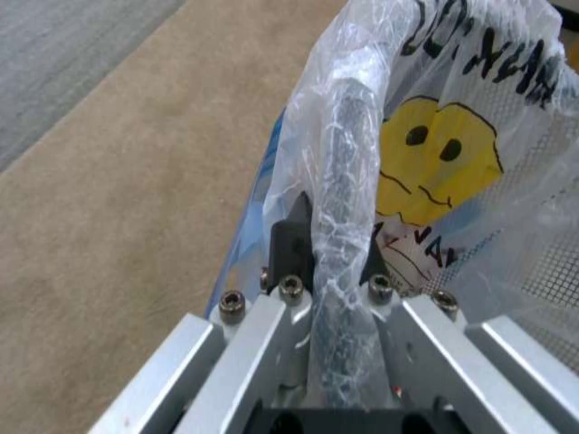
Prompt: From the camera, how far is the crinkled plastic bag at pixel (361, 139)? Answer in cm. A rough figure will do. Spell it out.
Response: eleven centimetres

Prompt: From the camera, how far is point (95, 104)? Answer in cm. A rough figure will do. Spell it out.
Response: sixty centimetres

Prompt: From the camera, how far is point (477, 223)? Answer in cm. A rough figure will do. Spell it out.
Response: twenty-one centimetres

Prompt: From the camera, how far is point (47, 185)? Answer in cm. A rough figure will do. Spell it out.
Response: fifty centimetres

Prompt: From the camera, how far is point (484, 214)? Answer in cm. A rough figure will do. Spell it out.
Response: twenty centimetres

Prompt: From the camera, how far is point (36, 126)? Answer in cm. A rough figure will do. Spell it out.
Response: fifty-six centimetres

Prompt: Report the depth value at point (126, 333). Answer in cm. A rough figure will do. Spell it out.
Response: forty-one centimetres

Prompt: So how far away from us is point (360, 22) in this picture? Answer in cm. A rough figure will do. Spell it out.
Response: eleven centimetres

